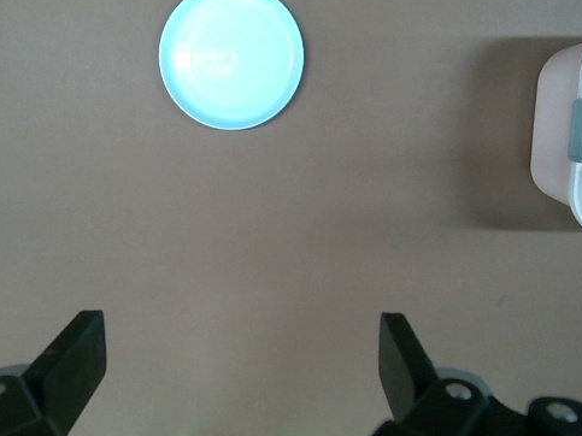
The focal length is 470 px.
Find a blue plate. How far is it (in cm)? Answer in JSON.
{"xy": [231, 41], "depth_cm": 60.2}
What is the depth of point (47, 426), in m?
0.09
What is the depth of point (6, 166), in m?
0.64
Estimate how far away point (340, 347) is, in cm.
66.6
